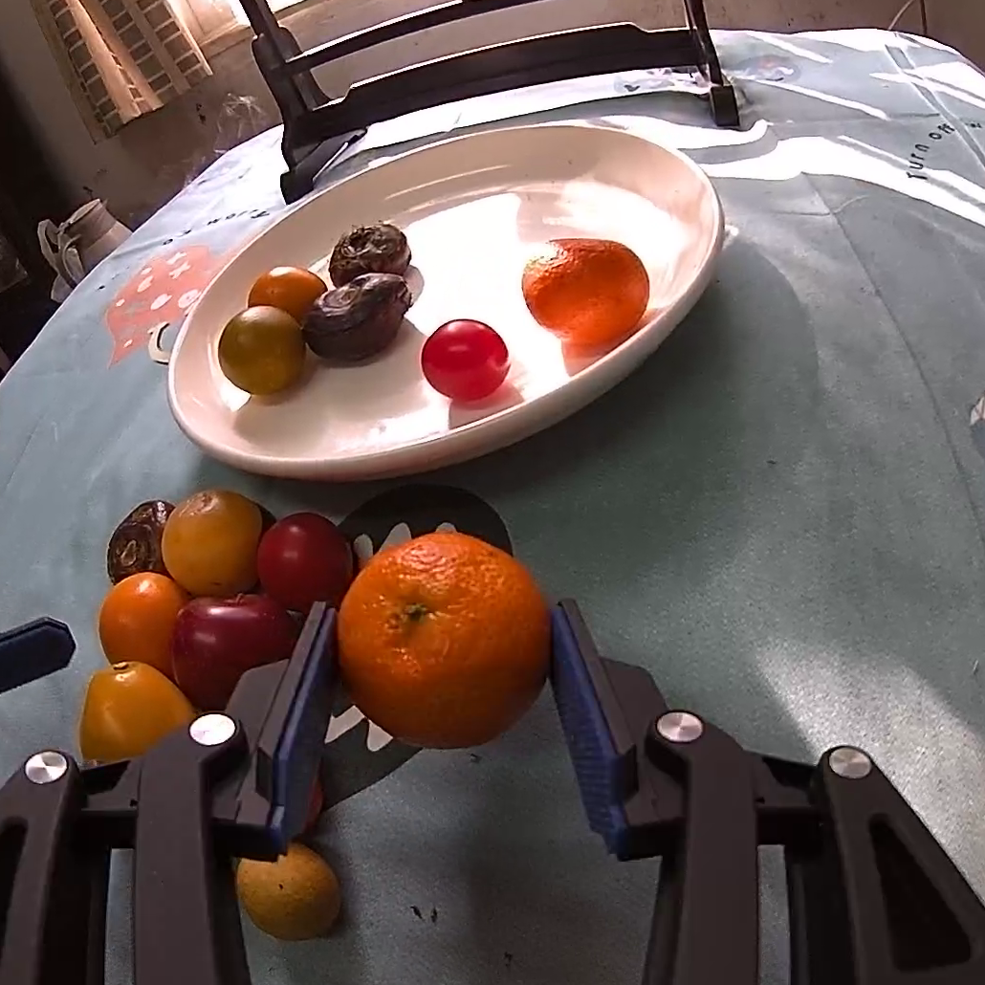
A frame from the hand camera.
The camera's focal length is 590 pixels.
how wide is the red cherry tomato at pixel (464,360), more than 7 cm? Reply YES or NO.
NO.
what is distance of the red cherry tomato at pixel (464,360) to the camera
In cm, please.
19.0 cm.
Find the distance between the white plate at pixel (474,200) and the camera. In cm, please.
30.9 cm.
